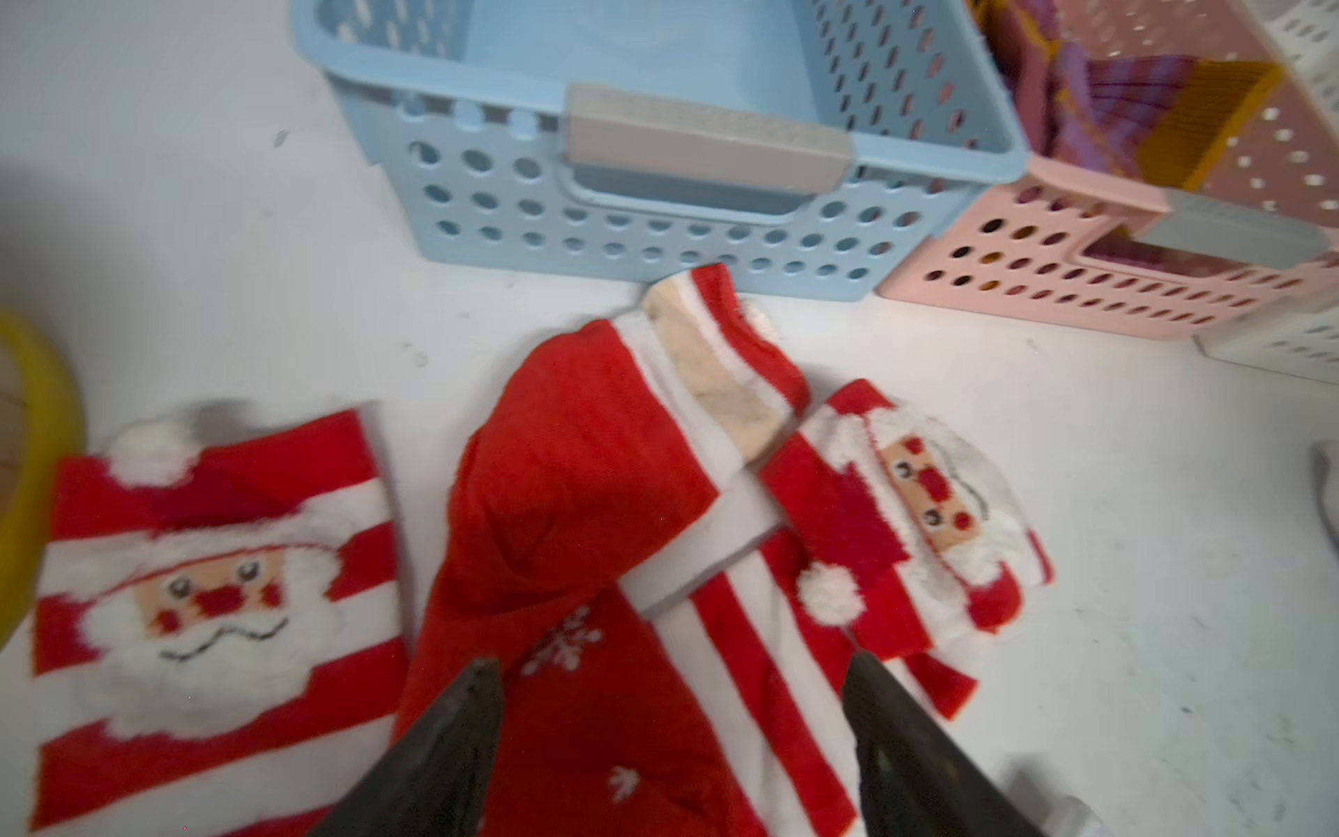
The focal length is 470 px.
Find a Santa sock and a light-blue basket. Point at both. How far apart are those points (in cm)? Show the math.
Santa sock: at (220, 664), depth ≈ 12.3 cm
Light-blue basket: at (457, 79), depth ≈ 11.3 cm
Offset across the image ≈ 15.2 cm
Depth offset = 12.3 - 11.3 = 1.0 cm
Straight-line distance = √(offset across the image² + depth offset²) = √(15.2² + 1.0²) = 15.2 cm
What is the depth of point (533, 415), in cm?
15.4
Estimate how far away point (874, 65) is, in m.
0.221
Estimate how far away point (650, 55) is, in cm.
25.8
